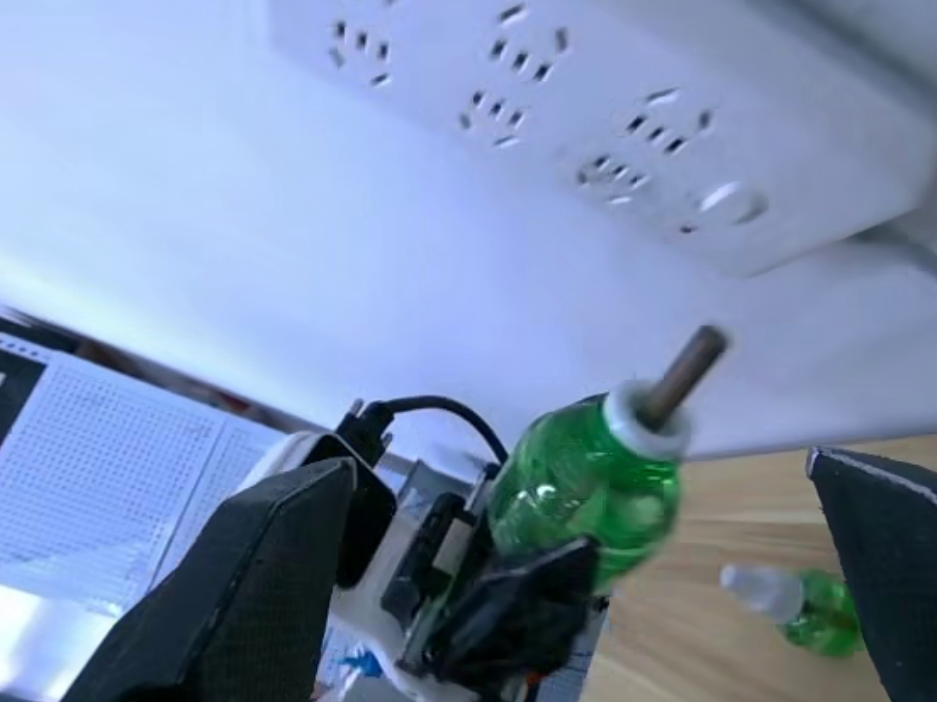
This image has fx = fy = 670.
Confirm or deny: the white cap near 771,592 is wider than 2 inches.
nope

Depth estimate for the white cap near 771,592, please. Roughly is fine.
13 inches

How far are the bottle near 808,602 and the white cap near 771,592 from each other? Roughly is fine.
1 inch

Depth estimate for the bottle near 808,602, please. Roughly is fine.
13 inches

